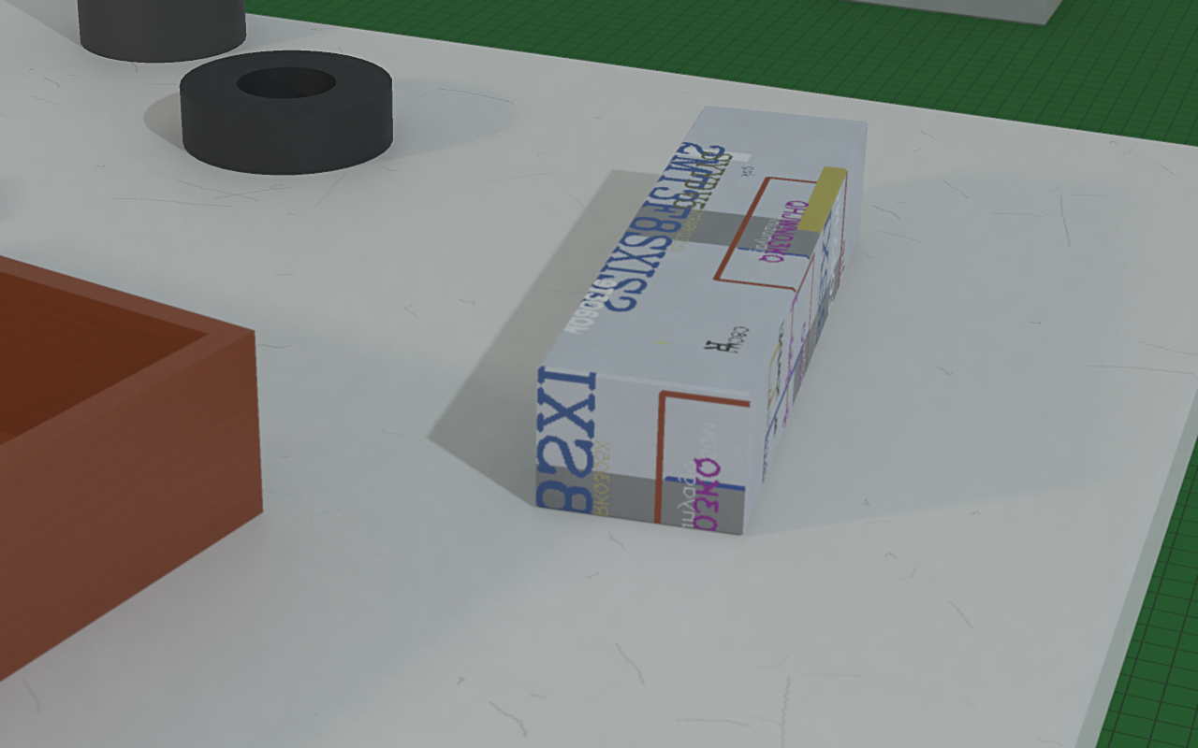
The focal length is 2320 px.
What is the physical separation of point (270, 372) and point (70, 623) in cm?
13.0

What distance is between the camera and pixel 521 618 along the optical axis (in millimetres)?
491

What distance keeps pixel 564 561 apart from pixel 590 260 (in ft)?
0.564

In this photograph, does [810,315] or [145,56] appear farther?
[145,56]

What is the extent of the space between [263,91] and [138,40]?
3.20 inches

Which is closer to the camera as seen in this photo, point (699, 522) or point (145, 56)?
point (699, 522)

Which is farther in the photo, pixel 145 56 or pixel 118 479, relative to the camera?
pixel 145 56

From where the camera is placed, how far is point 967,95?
10.264ft

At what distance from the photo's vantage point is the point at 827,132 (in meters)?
0.664

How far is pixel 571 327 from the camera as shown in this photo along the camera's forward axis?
53.8cm

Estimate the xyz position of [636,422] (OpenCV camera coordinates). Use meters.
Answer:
(0.008, 0.011, 0.518)

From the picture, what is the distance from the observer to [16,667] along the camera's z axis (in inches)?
18.42

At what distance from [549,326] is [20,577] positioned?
20.0cm

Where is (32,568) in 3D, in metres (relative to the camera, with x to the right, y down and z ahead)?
(-0.114, 0.039, 0.465)

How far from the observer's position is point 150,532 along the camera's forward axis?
49.5 cm

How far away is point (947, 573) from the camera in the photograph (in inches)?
20.15

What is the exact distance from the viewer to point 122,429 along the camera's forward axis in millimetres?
478
